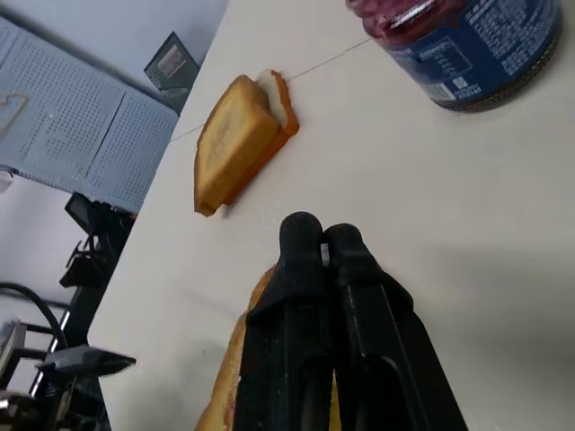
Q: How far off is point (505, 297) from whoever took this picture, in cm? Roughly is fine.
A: 13 centimetres
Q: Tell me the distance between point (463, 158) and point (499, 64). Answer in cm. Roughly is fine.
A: 4 centimetres
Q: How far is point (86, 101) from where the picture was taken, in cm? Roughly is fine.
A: 139 centimetres
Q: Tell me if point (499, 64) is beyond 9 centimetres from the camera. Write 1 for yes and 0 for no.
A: 1
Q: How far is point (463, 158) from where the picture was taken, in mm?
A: 164 millimetres
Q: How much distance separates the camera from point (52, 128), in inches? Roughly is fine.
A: 53 inches
